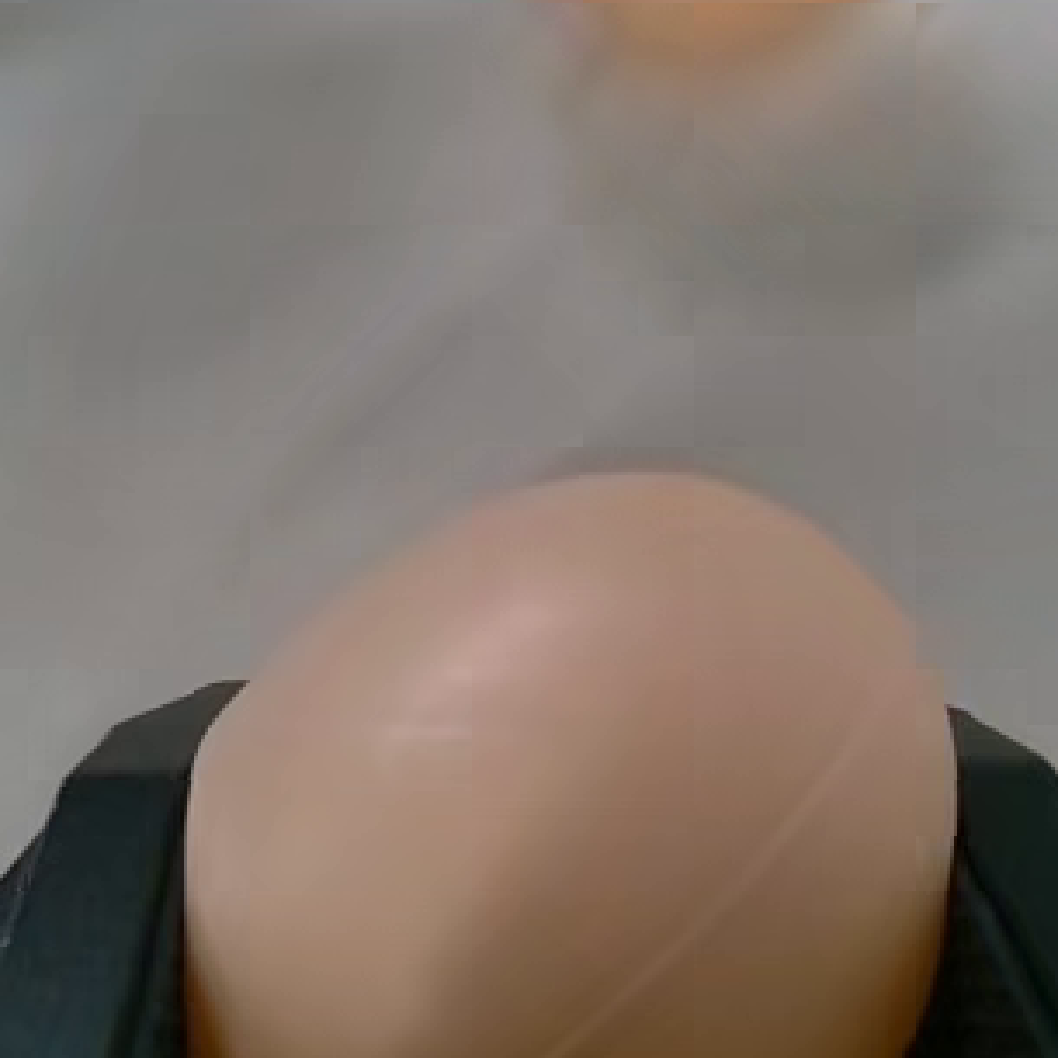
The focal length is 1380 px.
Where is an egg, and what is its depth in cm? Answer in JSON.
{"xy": [567, 837], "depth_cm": 6.3}
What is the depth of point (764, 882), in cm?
6.4
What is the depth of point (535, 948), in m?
0.062
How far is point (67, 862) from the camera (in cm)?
6.9
